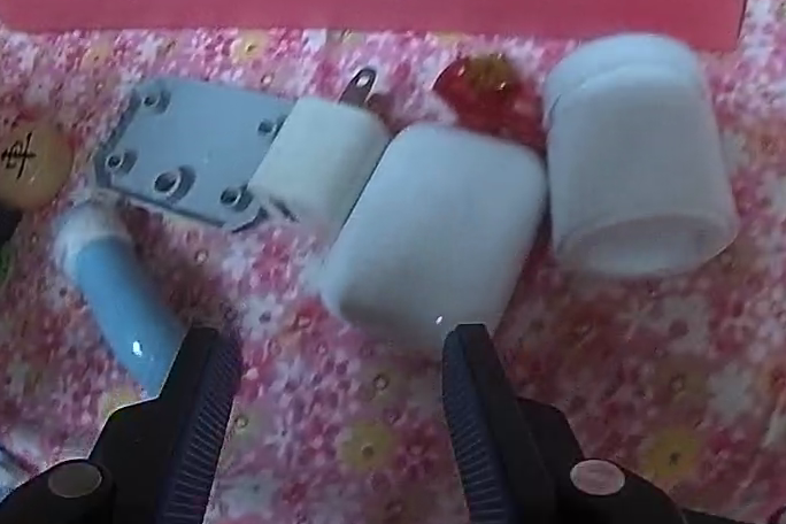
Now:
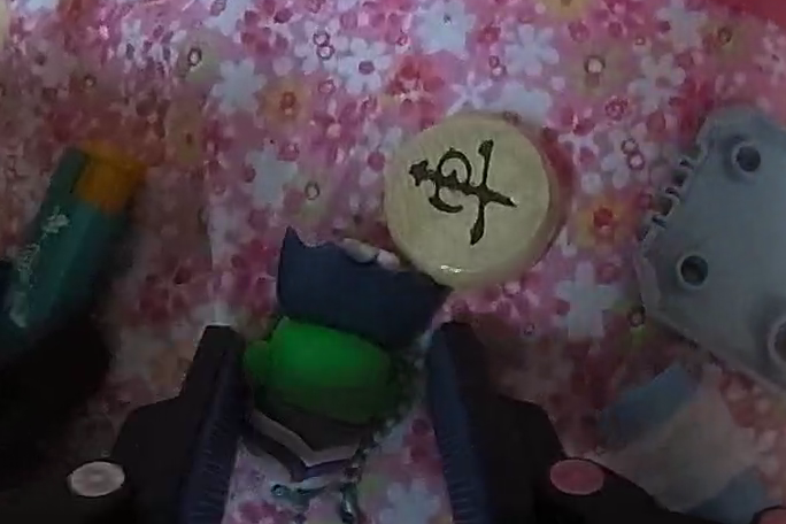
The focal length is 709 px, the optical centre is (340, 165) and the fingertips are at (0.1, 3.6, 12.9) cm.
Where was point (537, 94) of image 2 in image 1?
[72, 109]
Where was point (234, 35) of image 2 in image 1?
out of view
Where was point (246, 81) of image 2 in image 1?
out of view
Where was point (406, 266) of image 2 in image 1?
out of view
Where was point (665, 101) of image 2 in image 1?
[131, 90]
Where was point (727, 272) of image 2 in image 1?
[143, 161]
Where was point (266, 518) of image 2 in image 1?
out of view
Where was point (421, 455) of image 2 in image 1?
[8, 298]
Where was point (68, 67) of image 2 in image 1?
out of view
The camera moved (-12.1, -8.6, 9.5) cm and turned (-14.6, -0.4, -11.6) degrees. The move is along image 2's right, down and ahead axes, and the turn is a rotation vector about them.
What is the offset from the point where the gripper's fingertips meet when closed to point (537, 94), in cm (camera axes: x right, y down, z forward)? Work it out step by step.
Same point in image 1: (72, 109)
Lens distortion: small
With the camera's turn undone = (72, 109) rotated by (14.6, 0.4, 11.6) degrees = (97, -136)
Parallax in x = 97 - 537 = -440 px
Pixels from centre = 97 - 340 = -243 px
Depth = (focal length × move right - pixels from centre × move ahead) / parallax = (709 × (-12.1) - (-243) × 9.5) / (-440) = (-8578.9 - (-2308.5)) / (-440) = -6270.4 / (-440) = 14.3 cm
Right of the camera ≈ 4.1 cm
Down from the camera ≈ -1.5 cm
From the fingertips = (right, down, depth) - fingertips = (4.1, -1.5, 14.3) - (0.1, 3.6, 12.9) = (4.0, -5.1, 1.4) cm
Between the fingers? no
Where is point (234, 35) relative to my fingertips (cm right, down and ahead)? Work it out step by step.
Same point in image 1: out of view, so can't triangulate
Estimated depth ≈ 14.9 cm
Right of the camera = (x - centre x) × depth / focal length = (234 - 340) × 14.9 / 709 = -2.2 cm
Down from the camera = (y - centre y) × depth / focal length = (35 - 165) × 14.9 / 709 = -2.7 cm
From the fingertips = (right, down, depth) - fingertips = (-2.2, -2.7, 14.9) - (0.1, 3.6, 12.9) = (-2.3, -6.3, 2.0) cm
Between the fingers? no
